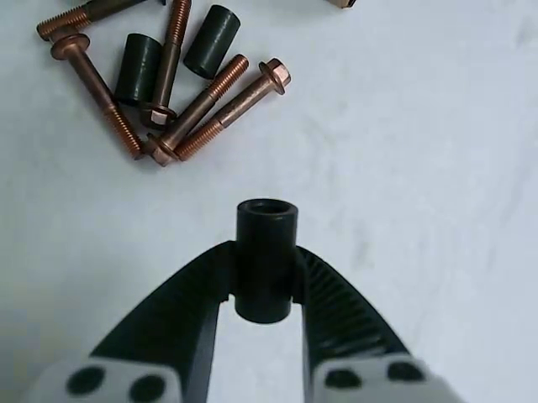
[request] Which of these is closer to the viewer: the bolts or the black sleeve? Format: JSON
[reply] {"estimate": "black sleeve"}
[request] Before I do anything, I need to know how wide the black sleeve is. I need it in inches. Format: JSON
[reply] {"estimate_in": 0.9}
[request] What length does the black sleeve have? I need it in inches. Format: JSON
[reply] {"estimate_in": 1.7}
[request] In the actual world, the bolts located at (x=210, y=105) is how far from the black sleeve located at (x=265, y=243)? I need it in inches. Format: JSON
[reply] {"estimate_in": 4.2}
